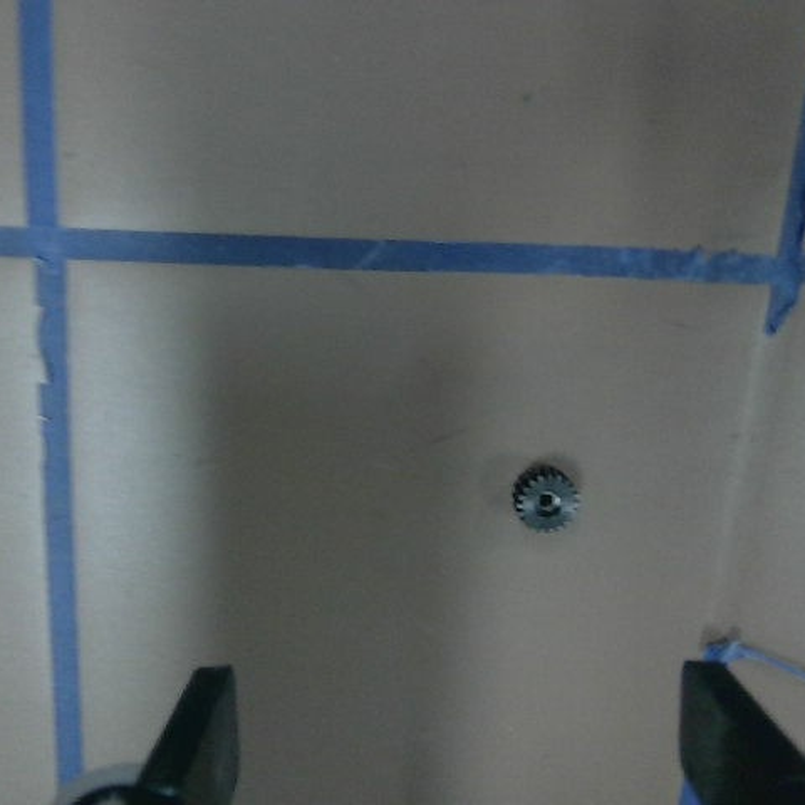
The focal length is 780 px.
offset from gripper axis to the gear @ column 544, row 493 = right: 3.8 centimeters, then up: 1.8 centimeters
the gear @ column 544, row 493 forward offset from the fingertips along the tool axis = 10.0 centimeters
